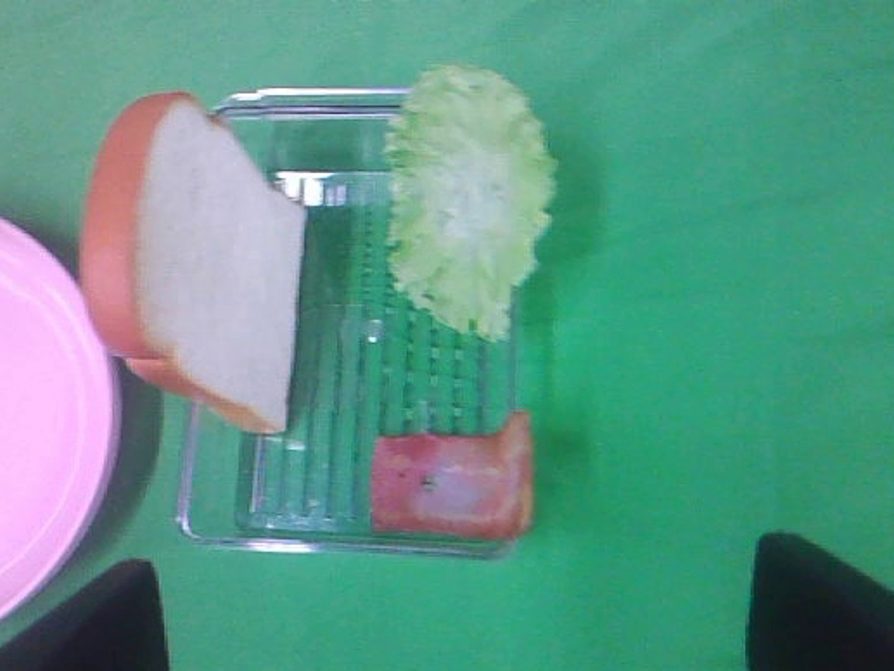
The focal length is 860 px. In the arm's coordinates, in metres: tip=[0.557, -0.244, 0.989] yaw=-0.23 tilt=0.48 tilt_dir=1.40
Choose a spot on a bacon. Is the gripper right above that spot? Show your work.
Bacon: pixel (462, 485)
Going straight down, the gripper lands at: (443, 525)
Gap right in the image: about 0.007 m
Gap up in the image: about 0.017 m
Image right, in the arm's axes = (cos(yaw), sin(yaw)) = (cos(-0.23), sin(-0.23)) = (0.974, -0.228)
Image up, in the arm's axes = (-sin(yaw), cos(yaw)) = (0.228, 0.974)
Move = gap right * image right + gap up * image up = 0.007 * (0.974, -0.228) + 0.017 * (0.228, 0.974) = (0.011, 0.015) m
Target = tip + move = (0.557, -0.244) + (0.011, 0.015) = (0.568, -0.229) m
Distance to move = sqrt(0.011^2 + 0.015^2) = 0.019 m
Lined up (within 0.02 m)? 0.019 < 0.02, so yes
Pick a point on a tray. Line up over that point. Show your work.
Tray: pixel (381, 370)
Going straight down, the gripper lands at: (443, 525)
Gap right in the image: about -0.029 m
Gap up in the image: about 0.068 m
Image right, in the arm's axes = (cos(yaw), sin(yaw)) = (cos(-0.23), sin(-0.23)) = (0.974, -0.228)
Image up, in the arm's axes = (-sin(yaw), cos(yaw)) = (0.228, 0.974)
Move = gap right * image right + gap up * image up = -0.029 * (0.974, -0.228) + 0.068 * (0.228, 0.974) = (-0.013, 0.073) m
Target = tip + move = (0.557, -0.244) + (-0.013, 0.073) = (0.544, -0.171) m
Distance to move = sqrt((-0.013)^2 + 0.073^2) = 0.074 m
Lined up before moving (within 0.02 m)? 0.074 >= 0.02, so no
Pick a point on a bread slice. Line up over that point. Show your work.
Bread slice: pixel (189, 242)
Going straight down, the gripper lands at: (443, 525)
Gap right in the image: about -0.089 m
Gap up in the image: about 0.100 m
Image right, in the arm's axes = (cos(yaw), sin(yaw)) = (cos(-0.23), sin(-0.23)) = (0.974, -0.228)
Image up, in the arm's axes = (-sin(yaw), cos(yaw)) = (0.228, 0.974)
Move = gap right * image right + gap up * image up = -0.089 * (0.974, -0.228) + 0.100 * (0.228, 0.974) = (-0.064, 0.118) m
Target = tip + move = (0.557, -0.244) + (-0.064, 0.118) = (0.493, -0.126) m
Distance to move = sqrt((-0.064)^2 + 0.118^2) = 0.134 m
Lined up before moving (within 0.02 m)? 0.134 >= 0.02, so no
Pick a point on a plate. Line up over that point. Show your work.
Plate: pixel (0, 372)
Going straight down, the gripper lands at: (443, 525)
Gap right in the image: about -0.202 m
Gap up in the image: about 0.067 m
Image right, in the arm's axes = (cos(yaw), sin(yaw)) = (cos(-0.23), sin(-0.23)) = (0.974, -0.228)
Image up, in the arm's axes = (-sin(yaw), cos(yaw)) = (0.228, 0.974)
Move = gap right * image right + gap up * image up = -0.202 * (0.974, -0.228) + 0.067 * (0.228, 0.974) = (-0.181, 0.111) m
Target = tip + move = (0.557, -0.244) + (-0.181, 0.111) = (0.376, -0.133) m
Distance to move = sqrt((-0.181)^2 + 0.111^2) = 0.212 m
Lined up before moving (within 0.02 m)? 0.212 >= 0.02, so no
